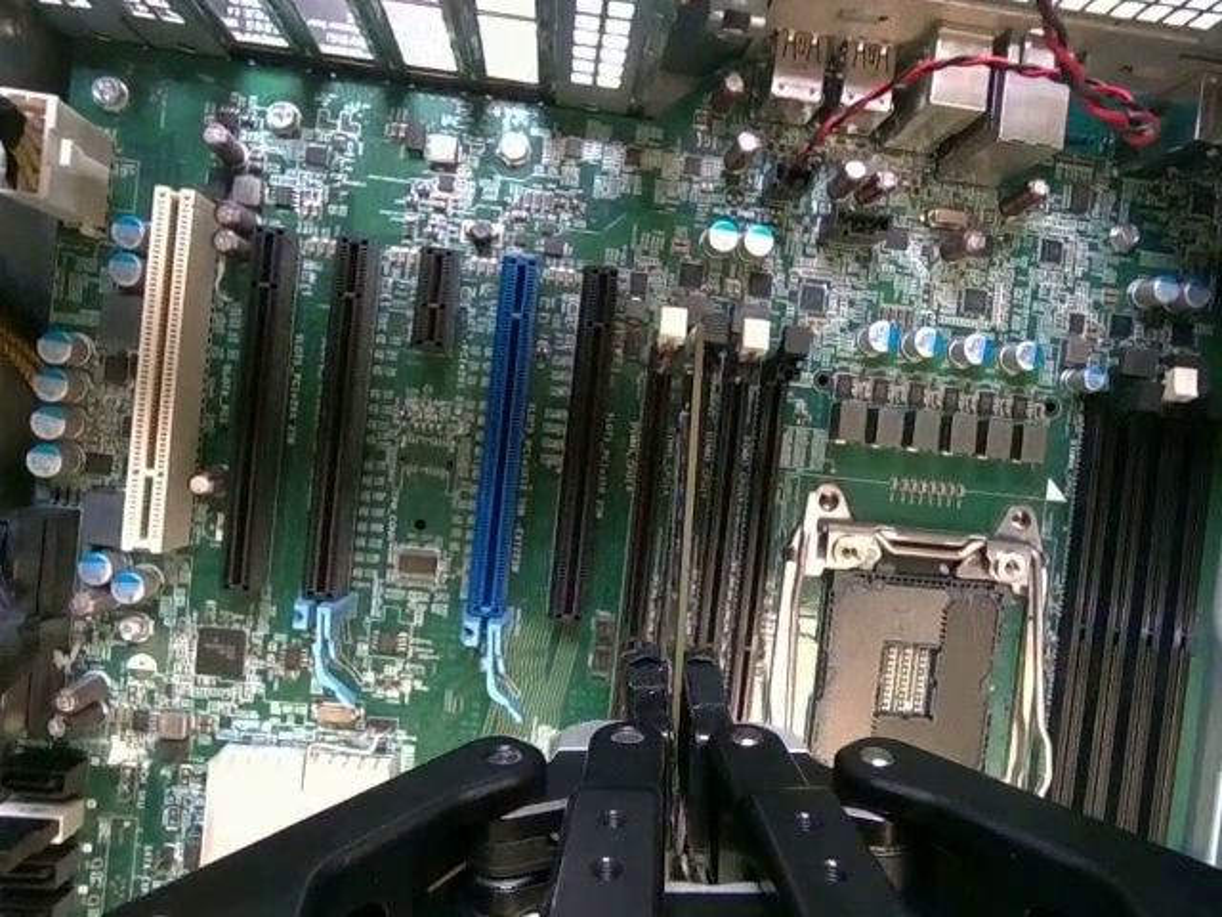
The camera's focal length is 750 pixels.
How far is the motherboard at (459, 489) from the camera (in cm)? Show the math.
Actual size ≈ 27.3 cm
Endpoints: (40, 479), (1069, 506)
Size in pixels = sqrt((1069 - 40)^2 + (506 - 479)^2) = 1029 px
Distance = focal length * actual size / size in pixels = 750 * 27.3 / 1029 = 19.9 cm
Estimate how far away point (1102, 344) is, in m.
0.210
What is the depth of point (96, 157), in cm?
17.8
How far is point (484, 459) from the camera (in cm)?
18.6
